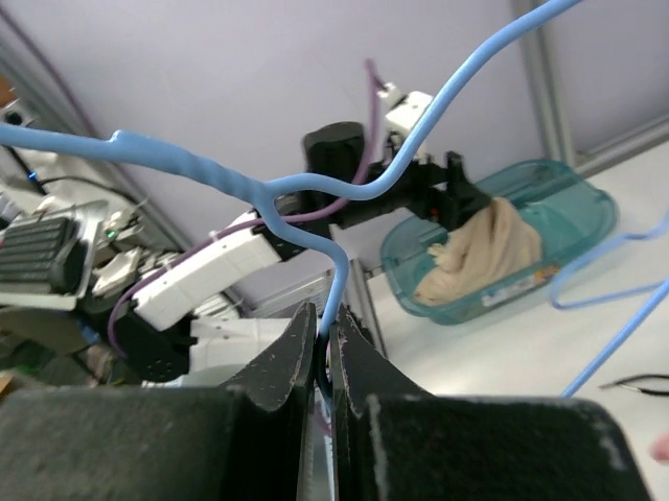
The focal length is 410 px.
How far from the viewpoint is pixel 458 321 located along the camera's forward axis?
2.247ft

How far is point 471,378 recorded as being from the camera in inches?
24.33

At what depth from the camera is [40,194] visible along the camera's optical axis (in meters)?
0.70

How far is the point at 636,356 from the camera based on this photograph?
0.53 metres

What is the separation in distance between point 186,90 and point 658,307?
0.78 m

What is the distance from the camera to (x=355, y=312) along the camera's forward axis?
820 millimetres

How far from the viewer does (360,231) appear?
891 millimetres

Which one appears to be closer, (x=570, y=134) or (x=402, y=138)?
(x=402, y=138)

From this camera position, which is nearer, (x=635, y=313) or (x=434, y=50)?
(x=635, y=313)

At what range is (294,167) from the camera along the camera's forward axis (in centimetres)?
77.3

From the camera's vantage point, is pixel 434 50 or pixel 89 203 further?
pixel 89 203

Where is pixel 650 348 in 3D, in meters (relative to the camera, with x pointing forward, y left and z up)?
(0.532, -0.416, -0.124)

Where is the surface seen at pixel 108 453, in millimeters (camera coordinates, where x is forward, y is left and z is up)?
(30, 17, -15)

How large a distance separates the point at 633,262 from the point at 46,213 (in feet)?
3.36

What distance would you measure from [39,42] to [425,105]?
589 mm

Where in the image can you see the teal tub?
[570, 214]

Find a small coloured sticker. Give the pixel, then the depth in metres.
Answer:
(540, 276), 0.629 metres

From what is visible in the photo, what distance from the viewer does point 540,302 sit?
0.65 m

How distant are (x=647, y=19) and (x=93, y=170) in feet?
3.23
